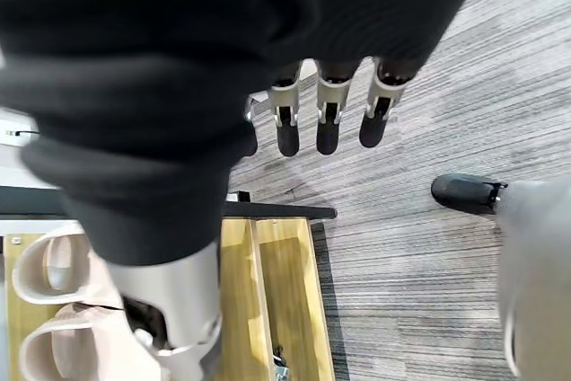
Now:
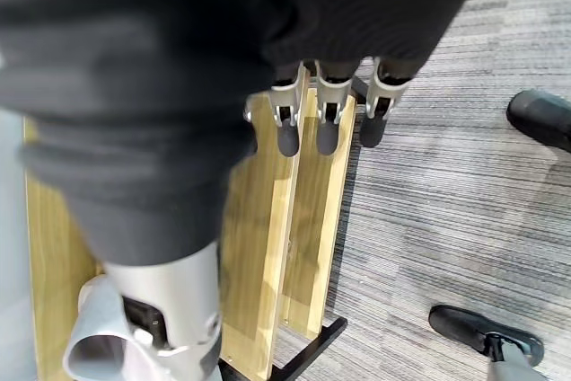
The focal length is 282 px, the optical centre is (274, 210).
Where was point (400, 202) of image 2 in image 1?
[380, 294]
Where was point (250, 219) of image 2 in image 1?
[235, 363]
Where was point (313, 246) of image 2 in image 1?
[312, 366]
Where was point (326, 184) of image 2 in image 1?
[304, 297]
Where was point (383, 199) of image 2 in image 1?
[364, 294]
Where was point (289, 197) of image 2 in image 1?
[264, 331]
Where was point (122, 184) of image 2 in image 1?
on the gripper
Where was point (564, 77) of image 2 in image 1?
[464, 158]
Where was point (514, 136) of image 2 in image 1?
[447, 213]
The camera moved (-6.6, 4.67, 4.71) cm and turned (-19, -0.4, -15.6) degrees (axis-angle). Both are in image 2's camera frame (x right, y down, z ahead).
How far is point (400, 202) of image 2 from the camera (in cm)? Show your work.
Same point in image 1: (380, 294)
Lens distortion: small
Without the rotation = (380, 294) rotated by (19, 0.4, 15.6) degrees = (363, 223)
Parallax in x = 363 - 400 = -37 px
Pixels from centre = 363 - 274 = 89 px
Depth = (focal length · move right - pixels from centre · move ahead) / parallax = (282 · (-6.6) - 89 · 4.71) / (-37) = (-1861.2 - 419.19) / (-37) = -2280.39 / (-37) = 61.6 cm
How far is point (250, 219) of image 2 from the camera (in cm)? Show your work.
Same point in image 1: (235, 363)
Lens distortion: small
Without the rotation = (235, 363) rotated by (19, 0.4, 15.6) degrees = (217, 244)
Parallax in x = 217 - 250 = -33 px
Pixels from centre = 217 - 274 = -57 px
Depth = (focal length · move right - pixels from centre · move ahead) / parallax = (282 · (-6.6) - (-57) · 4.71) / (-33) = (-1861.2 - (-268.47)) / (-33) = -1592.73 / (-33) = 48.3 cm
